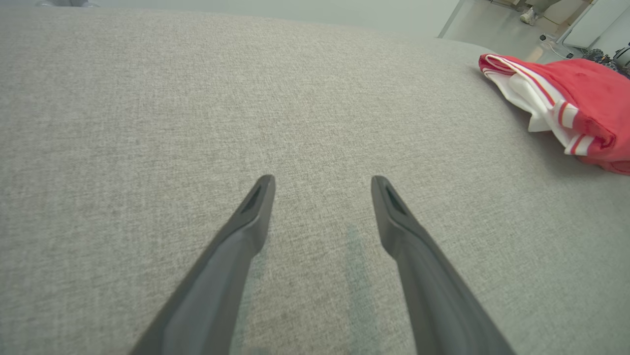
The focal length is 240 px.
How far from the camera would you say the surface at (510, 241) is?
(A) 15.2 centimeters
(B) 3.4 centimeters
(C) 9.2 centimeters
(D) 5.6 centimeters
A
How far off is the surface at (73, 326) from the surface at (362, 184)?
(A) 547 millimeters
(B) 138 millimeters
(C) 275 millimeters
B
